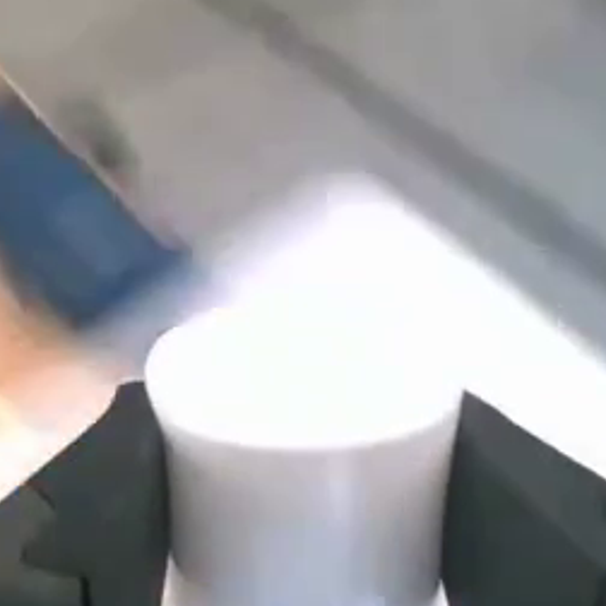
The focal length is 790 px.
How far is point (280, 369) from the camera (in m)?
0.10
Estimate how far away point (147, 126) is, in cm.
184.5
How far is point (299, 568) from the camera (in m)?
0.08
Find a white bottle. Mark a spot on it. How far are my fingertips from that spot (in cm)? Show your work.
Where the fingertips would meet: pixel (285, 431), depth ≈ 10.9 cm
White bottle: pixel (301, 477), depth ≈ 8.0 cm
Ahead = object depth - fingertip depth = 8.0 - 10.9 = -2.9 cm
Right of the fingertips ≈ -0.1 cm
Down from the fingertips ≈ 0.0 cm
Total distance = √(ahead² + right² + down²) = √((-2.9)² + (-0.1)² + 0.0²) = 2.9 cm
